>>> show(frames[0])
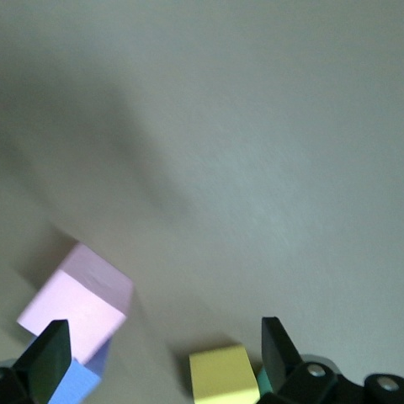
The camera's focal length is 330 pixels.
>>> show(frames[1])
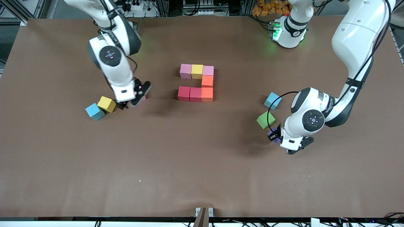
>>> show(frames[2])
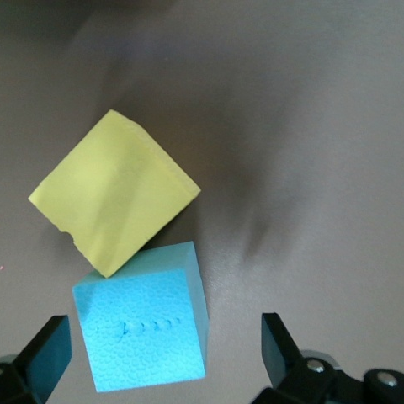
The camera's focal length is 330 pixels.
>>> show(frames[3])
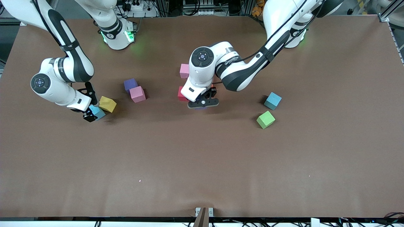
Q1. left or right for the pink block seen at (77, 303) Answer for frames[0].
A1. left

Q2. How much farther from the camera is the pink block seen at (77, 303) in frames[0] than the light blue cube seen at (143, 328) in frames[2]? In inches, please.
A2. 3.3 inches

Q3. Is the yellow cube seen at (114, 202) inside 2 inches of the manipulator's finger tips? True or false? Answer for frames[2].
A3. false

